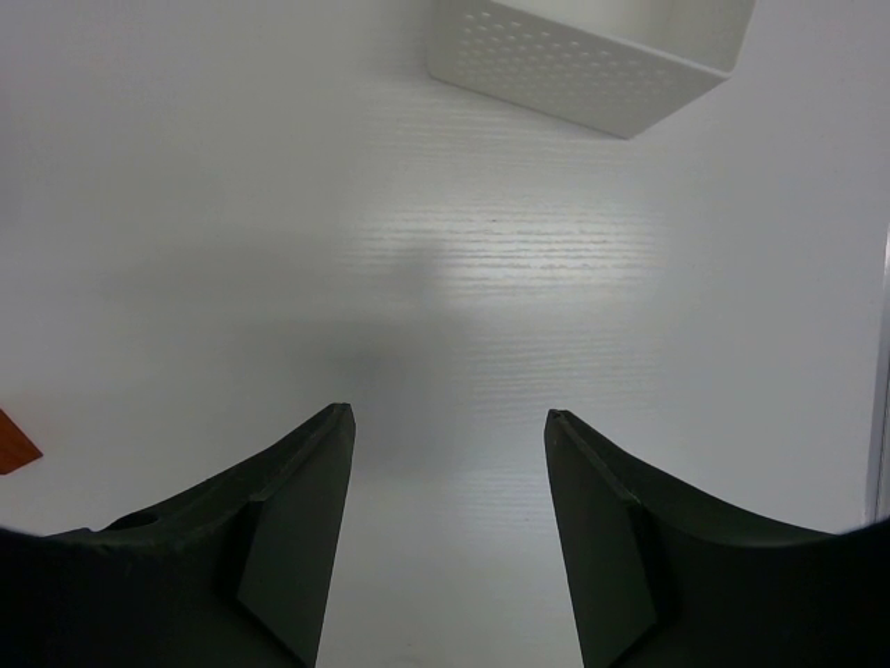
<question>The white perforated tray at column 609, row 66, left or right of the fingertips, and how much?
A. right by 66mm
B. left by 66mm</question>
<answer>A. right by 66mm</answer>
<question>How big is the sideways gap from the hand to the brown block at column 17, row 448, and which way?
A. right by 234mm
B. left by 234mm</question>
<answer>B. left by 234mm</answer>
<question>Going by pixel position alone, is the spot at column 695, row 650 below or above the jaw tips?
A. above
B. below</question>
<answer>B. below</answer>
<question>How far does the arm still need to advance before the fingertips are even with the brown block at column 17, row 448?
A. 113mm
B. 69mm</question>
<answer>B. 69mm</answer>
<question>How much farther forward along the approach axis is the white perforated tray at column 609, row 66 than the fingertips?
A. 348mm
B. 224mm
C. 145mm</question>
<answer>C. 145mm</answer>
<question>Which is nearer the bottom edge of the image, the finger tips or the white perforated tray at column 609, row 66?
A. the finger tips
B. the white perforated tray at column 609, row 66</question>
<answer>A. the finger tips</answer>
